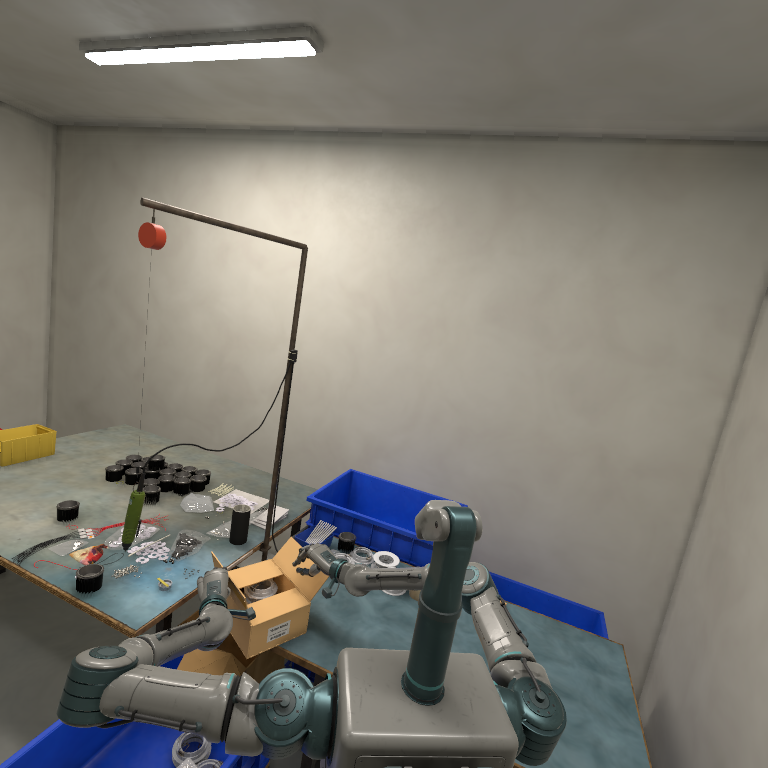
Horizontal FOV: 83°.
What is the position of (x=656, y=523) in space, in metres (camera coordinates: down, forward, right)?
(0.677, 2.106, 1.322)

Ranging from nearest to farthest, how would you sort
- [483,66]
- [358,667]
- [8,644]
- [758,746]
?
1. [358,667]
2. [758,746]
3. [483,66]
4. [8,644]

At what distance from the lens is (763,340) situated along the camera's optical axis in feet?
5.870

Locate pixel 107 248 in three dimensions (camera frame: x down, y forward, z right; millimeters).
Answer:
(-1010, 3234, -2061)

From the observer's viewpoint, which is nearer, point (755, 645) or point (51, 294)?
point (755, 645)

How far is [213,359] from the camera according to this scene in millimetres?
2979

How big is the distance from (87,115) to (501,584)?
3904 millimetres

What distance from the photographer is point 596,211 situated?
6.779 ft

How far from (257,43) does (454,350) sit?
1.589m

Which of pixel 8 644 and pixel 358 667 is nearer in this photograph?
pixel 358 667

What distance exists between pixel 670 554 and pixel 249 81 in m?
3.039

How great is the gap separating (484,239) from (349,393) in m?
1.154

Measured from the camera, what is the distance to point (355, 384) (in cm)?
261.1

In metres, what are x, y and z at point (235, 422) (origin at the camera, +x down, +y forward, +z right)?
(0.263, 2.965, -1.015)

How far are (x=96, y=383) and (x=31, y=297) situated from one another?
0.828 meters

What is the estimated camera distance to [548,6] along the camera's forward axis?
1281 mm

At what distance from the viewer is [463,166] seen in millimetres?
2264

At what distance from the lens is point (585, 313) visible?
212.6cm

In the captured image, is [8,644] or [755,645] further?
[8,644]

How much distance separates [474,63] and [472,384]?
55.76 inches

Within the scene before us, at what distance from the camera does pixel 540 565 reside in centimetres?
232.4

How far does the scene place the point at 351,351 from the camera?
2.599 metres

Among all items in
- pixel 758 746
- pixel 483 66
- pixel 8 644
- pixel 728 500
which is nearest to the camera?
pixel 758 746
